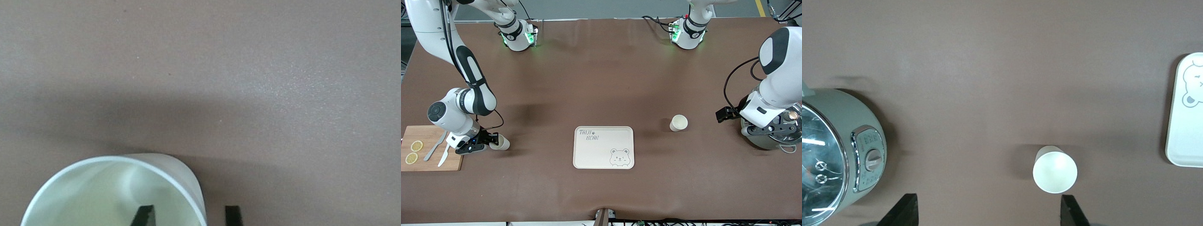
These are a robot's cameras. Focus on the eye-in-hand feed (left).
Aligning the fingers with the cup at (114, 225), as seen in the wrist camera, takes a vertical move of one centimetre down.
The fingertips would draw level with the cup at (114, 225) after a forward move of two centimetres.
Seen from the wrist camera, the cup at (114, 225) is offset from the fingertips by four centimetres to the left.
